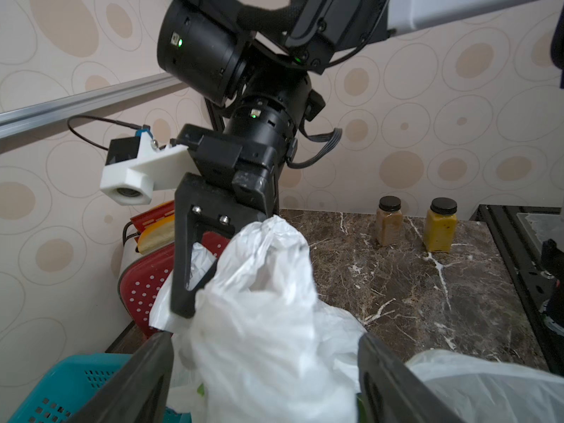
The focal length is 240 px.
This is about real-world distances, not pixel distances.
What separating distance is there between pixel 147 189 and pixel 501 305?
22.35 inches

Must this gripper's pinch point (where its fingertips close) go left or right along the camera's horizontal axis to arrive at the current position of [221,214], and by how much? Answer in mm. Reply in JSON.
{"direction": "left", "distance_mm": 33}

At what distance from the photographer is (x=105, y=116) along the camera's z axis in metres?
0.474

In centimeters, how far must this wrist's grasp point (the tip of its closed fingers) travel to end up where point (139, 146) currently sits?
17.0

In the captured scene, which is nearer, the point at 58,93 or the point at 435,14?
the point at 435,14

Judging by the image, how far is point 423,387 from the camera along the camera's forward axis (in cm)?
6.9

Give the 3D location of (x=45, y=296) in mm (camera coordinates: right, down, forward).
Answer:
(-436, 146, 399)

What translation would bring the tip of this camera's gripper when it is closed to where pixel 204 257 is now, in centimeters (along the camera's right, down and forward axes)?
(-4.7, -2.0, 6.7)

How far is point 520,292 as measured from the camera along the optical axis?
44.6 cm

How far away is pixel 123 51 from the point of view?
501 millimetres

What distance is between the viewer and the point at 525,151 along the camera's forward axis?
0.566 m

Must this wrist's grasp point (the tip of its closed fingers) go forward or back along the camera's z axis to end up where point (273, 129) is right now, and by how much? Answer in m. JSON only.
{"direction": "forward", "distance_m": 0.080}

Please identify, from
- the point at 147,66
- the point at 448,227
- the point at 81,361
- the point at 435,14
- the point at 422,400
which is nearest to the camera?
the point at 422,400

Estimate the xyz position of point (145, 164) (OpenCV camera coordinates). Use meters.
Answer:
(-0.107, -0.034, 0.177)

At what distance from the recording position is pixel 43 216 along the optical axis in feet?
1.283

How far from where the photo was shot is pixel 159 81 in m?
0.554

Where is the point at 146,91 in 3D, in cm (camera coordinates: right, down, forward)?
(-31.6, -26.1, 52.3)

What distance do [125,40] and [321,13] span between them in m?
0.569

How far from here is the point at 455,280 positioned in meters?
0.485

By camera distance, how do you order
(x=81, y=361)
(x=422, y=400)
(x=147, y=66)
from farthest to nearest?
1. (x=147, y=66)
2. (x=81, y=361)
3. (x=422, y=400)

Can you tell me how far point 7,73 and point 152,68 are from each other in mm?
289

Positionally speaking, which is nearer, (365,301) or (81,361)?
(81,361)

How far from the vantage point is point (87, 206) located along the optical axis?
0.457 m

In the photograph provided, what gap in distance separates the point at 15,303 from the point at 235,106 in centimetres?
49.9

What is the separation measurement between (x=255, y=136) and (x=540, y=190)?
74.1 centimetres

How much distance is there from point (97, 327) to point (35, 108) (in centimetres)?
41.5
